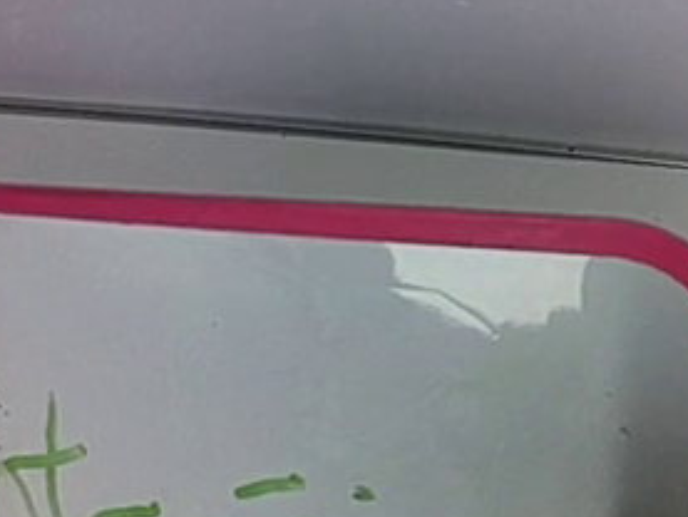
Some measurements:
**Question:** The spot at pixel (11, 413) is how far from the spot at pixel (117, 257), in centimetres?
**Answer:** 4.6

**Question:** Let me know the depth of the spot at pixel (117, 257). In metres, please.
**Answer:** 0.160

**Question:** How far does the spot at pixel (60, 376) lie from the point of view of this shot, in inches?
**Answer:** 6.6

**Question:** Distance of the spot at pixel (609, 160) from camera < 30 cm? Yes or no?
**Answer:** no

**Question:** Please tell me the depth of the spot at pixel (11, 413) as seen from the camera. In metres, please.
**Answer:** 0.174

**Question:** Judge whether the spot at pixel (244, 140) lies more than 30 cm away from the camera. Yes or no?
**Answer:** yes

